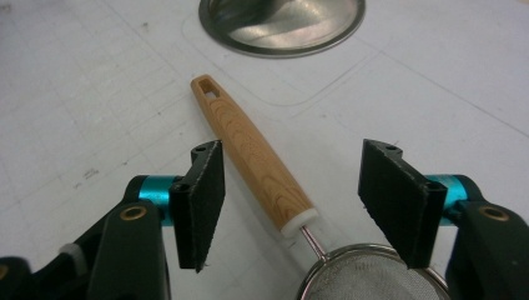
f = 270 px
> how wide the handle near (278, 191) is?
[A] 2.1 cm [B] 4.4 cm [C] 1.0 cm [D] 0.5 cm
[A]
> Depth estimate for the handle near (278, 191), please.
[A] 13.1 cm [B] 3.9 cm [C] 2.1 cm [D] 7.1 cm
[A]
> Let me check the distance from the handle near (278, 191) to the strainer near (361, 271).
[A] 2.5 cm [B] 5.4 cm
[B]
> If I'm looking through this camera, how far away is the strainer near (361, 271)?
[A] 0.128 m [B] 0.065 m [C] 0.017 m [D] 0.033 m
[A]
